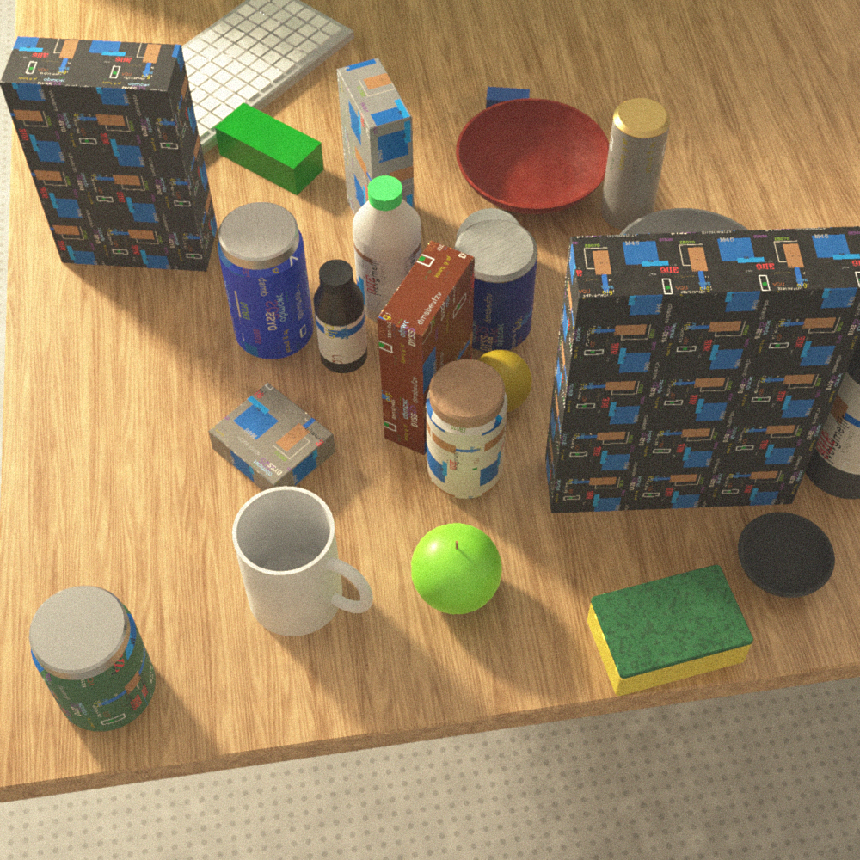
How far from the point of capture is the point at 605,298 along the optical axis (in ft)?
3.10

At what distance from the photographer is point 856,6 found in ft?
5.12

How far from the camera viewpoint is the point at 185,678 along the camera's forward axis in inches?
43.32

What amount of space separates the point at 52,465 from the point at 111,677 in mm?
278

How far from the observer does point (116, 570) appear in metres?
1.16

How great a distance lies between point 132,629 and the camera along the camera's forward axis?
102.3 cm

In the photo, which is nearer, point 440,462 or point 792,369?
point 792,369

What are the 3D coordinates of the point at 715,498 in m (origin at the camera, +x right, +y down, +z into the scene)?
(0.246, 0.059, 1.174)

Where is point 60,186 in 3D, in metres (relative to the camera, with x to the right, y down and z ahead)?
(-0.341, -0.225, 1.258)

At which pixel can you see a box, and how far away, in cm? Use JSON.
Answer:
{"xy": [698, 365], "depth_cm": 101.4}

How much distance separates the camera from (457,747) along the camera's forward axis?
1.78m

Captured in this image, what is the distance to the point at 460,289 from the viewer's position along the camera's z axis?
3.680 ft

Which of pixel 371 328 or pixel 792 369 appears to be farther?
pixel 371 328

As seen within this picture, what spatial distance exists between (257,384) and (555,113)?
439 millimetres

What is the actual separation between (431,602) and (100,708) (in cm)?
26.9

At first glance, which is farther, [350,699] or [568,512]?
[568,512]

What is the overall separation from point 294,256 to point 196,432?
18.5 centimetres

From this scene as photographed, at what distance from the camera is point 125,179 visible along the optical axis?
1243mm
